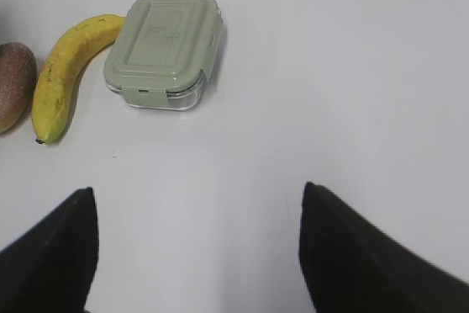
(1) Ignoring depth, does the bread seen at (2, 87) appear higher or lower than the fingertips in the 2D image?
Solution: Higher.
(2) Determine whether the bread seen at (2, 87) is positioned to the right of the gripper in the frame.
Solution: No.
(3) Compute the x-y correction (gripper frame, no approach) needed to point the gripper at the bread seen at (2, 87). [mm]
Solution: left 197, down 65
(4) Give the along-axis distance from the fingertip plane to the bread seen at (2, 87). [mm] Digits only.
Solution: 318
